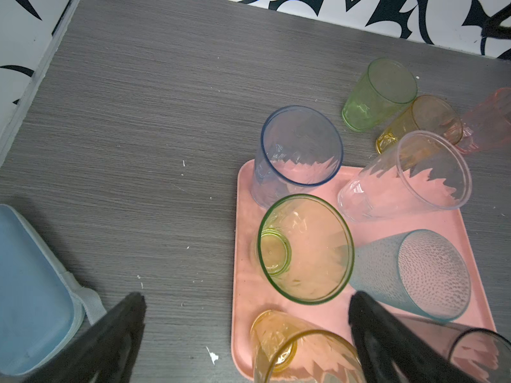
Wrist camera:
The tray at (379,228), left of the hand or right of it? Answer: right
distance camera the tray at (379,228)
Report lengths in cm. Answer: 34.5 centimeters
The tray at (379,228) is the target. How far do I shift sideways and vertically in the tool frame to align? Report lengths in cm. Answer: right by 21.8 centimeters, down by 12.9 centimeters
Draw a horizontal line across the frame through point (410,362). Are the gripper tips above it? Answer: yes
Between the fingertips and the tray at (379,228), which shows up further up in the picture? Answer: the tray at (379,228)
